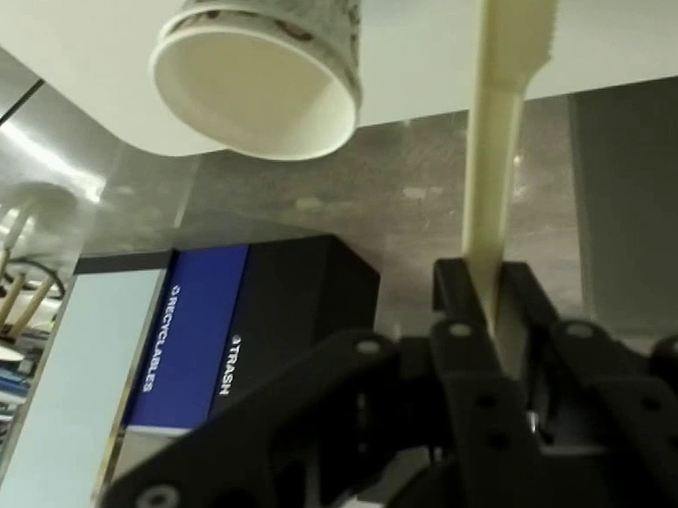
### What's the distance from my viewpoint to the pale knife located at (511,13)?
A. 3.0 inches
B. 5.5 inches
B.

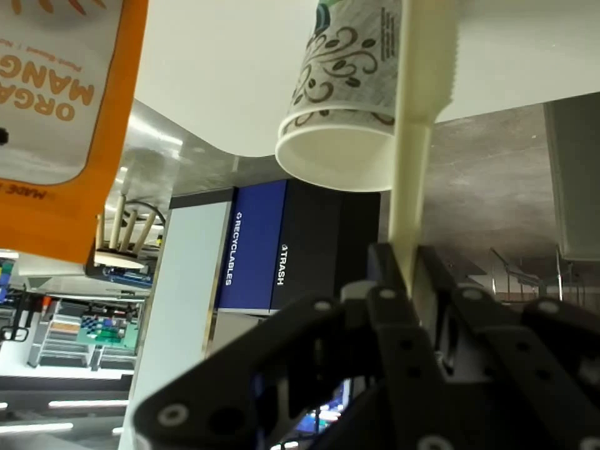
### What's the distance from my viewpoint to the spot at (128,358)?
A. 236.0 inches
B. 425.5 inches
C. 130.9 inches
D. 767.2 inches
A.

